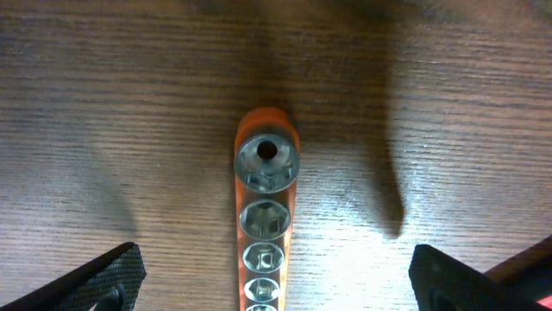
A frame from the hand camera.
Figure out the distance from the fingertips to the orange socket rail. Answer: 0.014 metres
